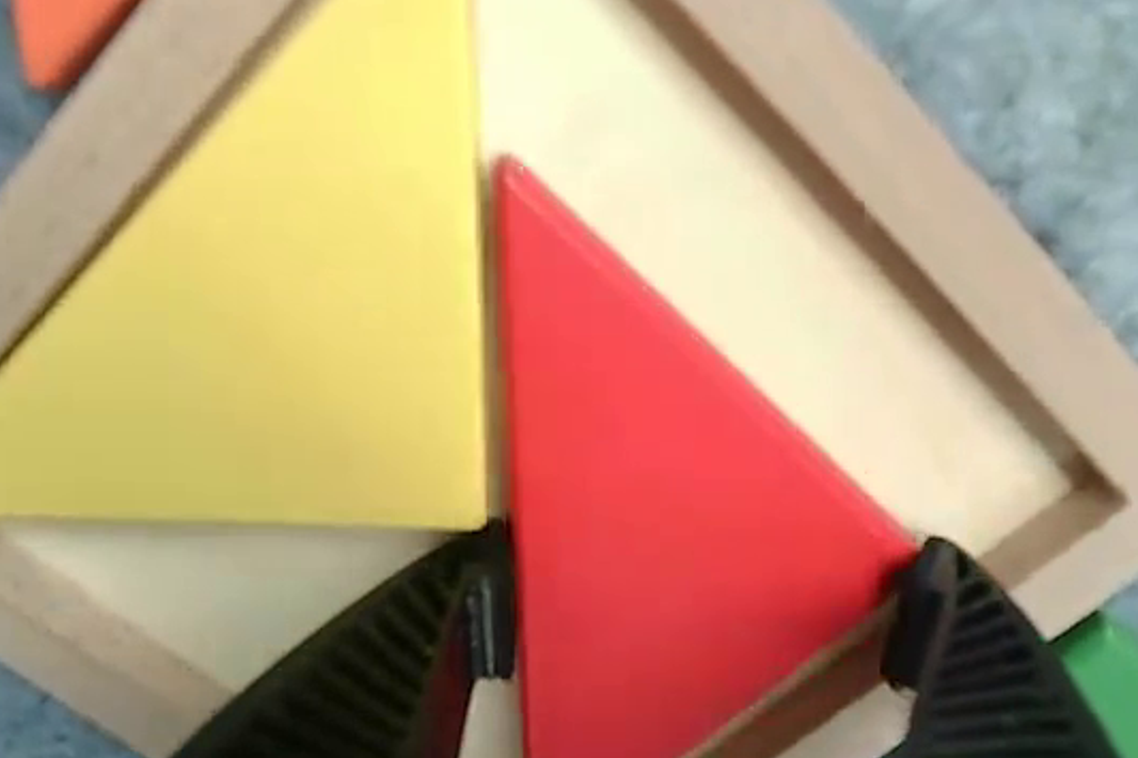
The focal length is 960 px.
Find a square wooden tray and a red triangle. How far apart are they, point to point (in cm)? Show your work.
Square wooden tray: pixel (825, 238), depth ≈ 10.4 cm
Red triangle: pixel (697, 551), depth ≈ 11.0 cm
Difference across the image ≈ 3.7 cm
Depth difference = 11.0 - 10.4 = 0.6 cm
Distance = sqrt(difference across the image^2 + depth difference^2) = sqrt(3.7^2 + 0.6^2) = 3.7 cm
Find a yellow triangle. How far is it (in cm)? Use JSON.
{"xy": [265, 355], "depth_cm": 10.0}
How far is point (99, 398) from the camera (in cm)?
10.2
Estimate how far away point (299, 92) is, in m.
0.090
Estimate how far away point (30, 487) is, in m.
0.107
